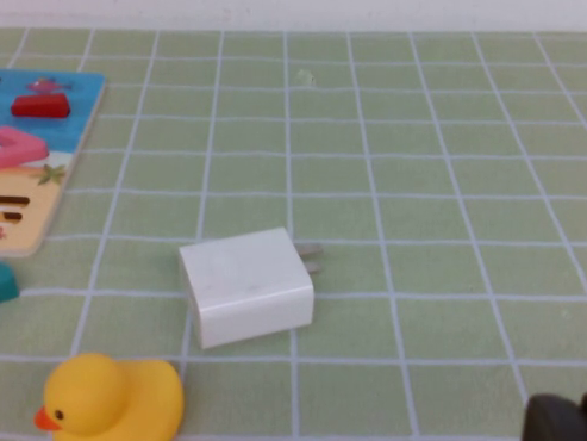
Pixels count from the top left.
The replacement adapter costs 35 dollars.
Prompt: 1m — is point (449, 6) closer than that to the camera?
Response: yes

Prompt: What's the z-distance of the white charger at pixel (245, 284) from the camera? Round it.
Response: ~0.33m

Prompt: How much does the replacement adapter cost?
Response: 35 dollars

Prompt: Say which is nearer to the lens: the yellow duck at pixel (112, 411) or point (354, 87).
Response: the yellow duck at pixel (112, 411)

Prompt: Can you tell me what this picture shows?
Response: A green tiled surface holds a white block-shaped plug with two prongs, a yellow toy duck, and part of a colorful board with raised pieces at the left edge.

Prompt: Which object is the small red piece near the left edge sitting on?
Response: The red piece is on the colorful board with the blue section.

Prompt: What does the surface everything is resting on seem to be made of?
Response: Ceramic tiles with light grout

Prompt: In the actual world, point (341, 424) is how far from the white charger at pixel (245, 284)? Round it.
Response: ~0.08m

